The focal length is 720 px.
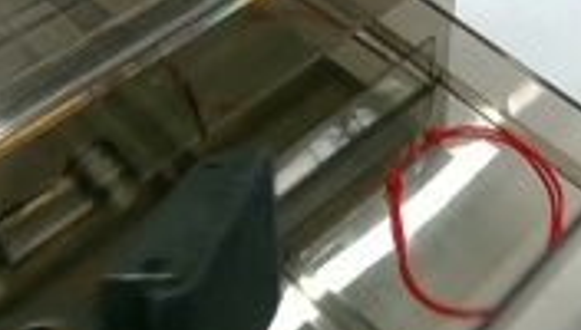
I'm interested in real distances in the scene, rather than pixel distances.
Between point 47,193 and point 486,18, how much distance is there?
0.20 m

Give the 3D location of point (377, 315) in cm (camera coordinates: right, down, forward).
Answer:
(2.6, 4.4, 21.0)

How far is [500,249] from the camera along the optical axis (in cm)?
21.7

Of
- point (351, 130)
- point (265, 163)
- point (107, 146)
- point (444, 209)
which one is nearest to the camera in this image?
point (265, 163)

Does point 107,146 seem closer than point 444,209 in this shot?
Yes

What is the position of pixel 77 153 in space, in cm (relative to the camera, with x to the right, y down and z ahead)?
(-3.7, -0.2, 13.6)

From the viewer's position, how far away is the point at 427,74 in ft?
0.67

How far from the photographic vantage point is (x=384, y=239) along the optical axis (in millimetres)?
225

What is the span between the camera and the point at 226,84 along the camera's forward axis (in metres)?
0.15

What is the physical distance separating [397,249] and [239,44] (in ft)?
0.33

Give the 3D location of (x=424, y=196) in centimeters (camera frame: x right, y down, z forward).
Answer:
(4.4, 1.0, 23.2)

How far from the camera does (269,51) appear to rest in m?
0.16

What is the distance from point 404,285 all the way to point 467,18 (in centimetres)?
12.2

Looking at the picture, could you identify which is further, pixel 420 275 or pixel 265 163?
pixel 420 275

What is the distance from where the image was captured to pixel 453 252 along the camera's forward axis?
0.22 meters

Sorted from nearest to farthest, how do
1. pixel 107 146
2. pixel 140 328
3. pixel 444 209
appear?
1. pixel 140 328
2. pixel 107 146
3. pixel 444 209

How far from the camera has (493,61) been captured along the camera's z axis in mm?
181

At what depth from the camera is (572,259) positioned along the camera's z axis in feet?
0.69

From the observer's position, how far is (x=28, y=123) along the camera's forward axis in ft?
0.41

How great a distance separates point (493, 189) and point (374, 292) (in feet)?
0.17

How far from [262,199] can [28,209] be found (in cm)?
5.9

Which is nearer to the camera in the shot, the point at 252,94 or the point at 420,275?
the point at 252,94
